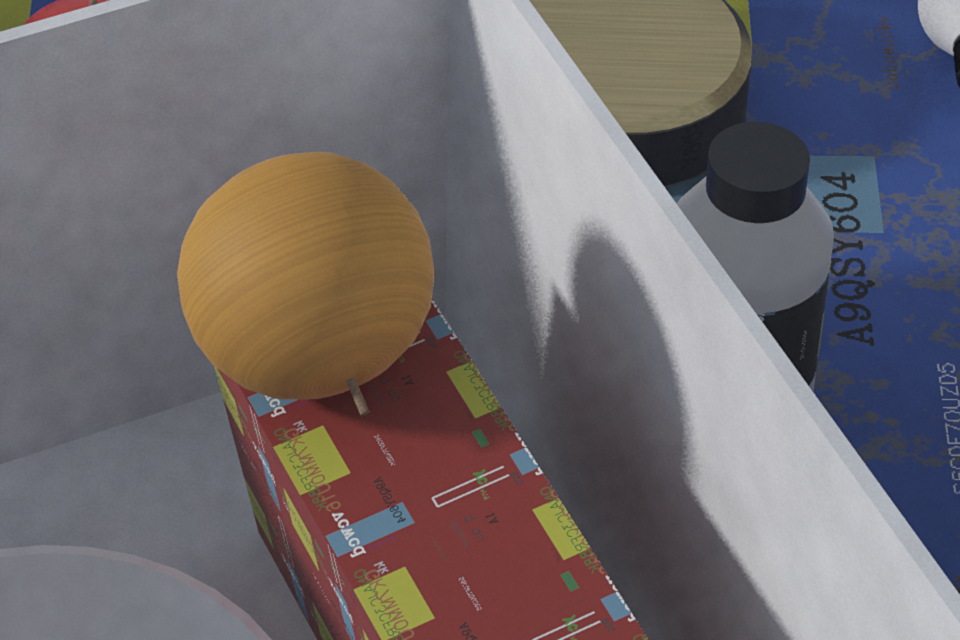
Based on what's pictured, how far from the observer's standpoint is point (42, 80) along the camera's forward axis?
0.897 metres

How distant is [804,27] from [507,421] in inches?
12.84

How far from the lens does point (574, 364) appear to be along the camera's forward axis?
3.087 feet

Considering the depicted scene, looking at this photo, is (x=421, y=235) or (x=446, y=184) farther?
(x=446, y=184)

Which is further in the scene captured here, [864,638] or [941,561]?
[941,561]

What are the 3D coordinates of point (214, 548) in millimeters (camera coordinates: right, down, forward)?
(-80, 69, 976)

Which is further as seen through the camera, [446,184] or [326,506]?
[446,184]

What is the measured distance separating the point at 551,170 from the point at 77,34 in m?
0.137

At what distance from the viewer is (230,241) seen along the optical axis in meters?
0.838

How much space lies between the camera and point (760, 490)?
2.746 ft

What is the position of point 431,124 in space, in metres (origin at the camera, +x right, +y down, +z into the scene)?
(-0.015, -0.059, 0.978)

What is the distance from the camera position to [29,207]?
0.928 meters

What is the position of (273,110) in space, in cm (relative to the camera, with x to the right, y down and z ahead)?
(-6.0, -6.1, 94.5)

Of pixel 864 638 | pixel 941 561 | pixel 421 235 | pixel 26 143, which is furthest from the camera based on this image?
pixel 941 561

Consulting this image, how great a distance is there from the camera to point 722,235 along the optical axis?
0.959 m

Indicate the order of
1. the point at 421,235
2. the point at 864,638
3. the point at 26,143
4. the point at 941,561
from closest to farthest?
the point at 864,638, the point at 421,235, the point at 26,143, the point at 941,561

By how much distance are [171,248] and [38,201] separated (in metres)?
0.052

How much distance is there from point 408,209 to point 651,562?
5.60 inches

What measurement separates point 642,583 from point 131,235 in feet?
0.596

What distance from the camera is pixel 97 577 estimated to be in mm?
928

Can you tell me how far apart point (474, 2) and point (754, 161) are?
0.098m

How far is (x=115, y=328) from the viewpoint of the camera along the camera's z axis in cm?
97.9

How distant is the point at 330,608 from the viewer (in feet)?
2.940
